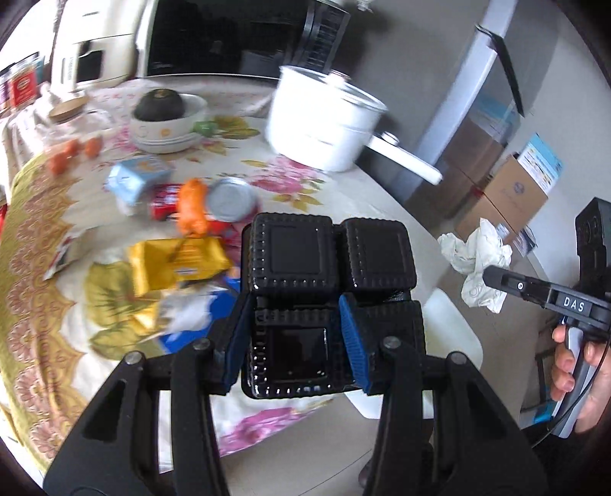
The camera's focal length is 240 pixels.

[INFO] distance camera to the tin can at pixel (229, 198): 22.9 cm
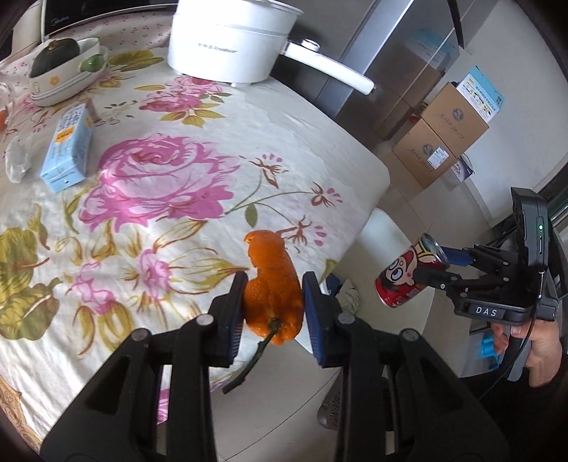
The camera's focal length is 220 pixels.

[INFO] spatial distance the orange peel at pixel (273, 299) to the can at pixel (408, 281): 17.1 cm
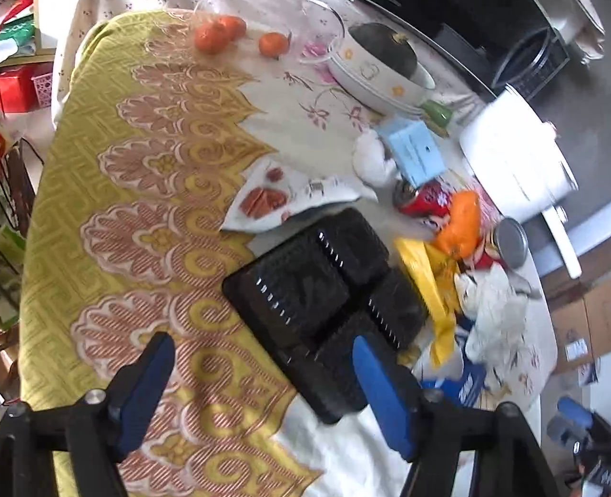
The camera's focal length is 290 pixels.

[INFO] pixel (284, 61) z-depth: 32.7 cm
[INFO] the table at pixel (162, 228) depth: 16.1 cm
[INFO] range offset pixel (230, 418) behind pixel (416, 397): 6.1 cm
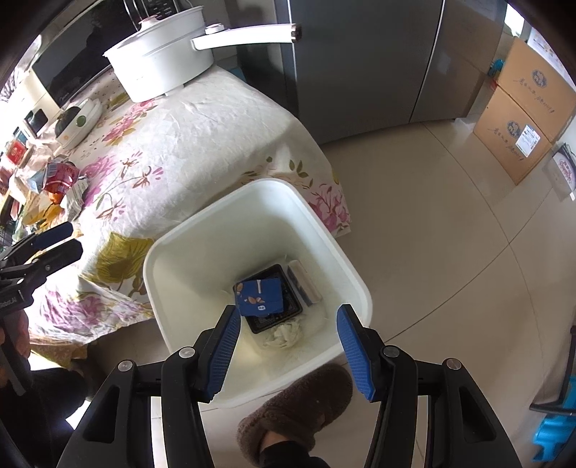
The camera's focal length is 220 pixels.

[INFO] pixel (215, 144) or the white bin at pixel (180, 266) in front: Pixel (215, 144)
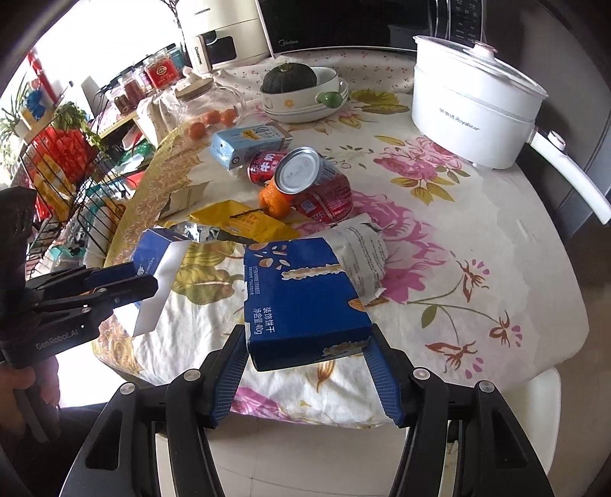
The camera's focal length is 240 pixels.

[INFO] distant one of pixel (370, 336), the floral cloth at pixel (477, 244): The floral cloth at pixel (477, 244)
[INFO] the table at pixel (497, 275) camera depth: 20.3 cm
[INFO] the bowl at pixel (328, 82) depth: 30.3 cm
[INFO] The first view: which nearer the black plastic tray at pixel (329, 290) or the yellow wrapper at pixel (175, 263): The black plastic tray
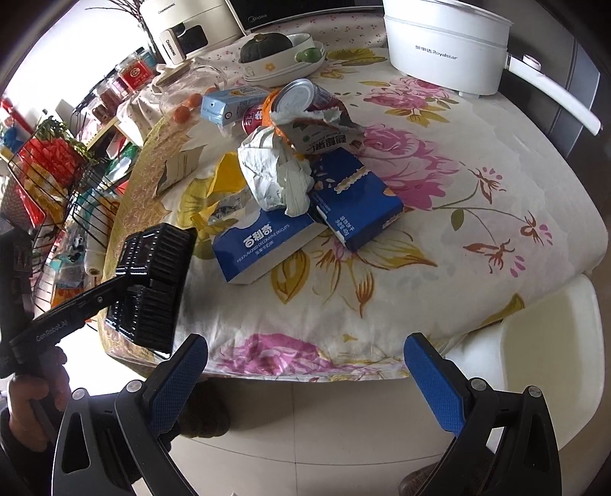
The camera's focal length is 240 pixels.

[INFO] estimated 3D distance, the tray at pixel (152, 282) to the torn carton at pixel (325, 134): 19.2 cm
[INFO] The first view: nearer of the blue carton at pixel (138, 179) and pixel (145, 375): Pixel (145, 375)
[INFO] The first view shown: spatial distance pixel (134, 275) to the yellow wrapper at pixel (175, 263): 5.7 cm
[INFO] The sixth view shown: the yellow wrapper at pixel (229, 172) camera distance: 23.3 cm
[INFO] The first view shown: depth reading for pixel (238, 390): 18.1 cm
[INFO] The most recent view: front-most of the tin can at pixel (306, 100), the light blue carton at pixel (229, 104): The tin can
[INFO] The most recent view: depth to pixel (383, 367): 26.4 cm
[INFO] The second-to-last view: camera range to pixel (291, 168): 21.0 cm
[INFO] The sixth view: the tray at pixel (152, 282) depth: 15.7 cm
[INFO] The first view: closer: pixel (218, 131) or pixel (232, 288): Pixel (232, 288)
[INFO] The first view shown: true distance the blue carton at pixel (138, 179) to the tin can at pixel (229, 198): 11.0 cm
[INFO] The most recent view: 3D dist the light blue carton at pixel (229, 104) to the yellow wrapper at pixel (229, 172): 9.6 cm
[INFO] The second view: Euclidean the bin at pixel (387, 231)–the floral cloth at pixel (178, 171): 36.5 cm
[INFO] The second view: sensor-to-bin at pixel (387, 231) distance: 37.7 cm
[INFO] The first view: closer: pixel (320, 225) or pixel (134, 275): Pixel (320, 225)
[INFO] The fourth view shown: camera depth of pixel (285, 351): 40.7 cm
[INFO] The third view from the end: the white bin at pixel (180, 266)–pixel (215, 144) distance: 18.3 cm
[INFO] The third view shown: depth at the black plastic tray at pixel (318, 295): 15.4 cm
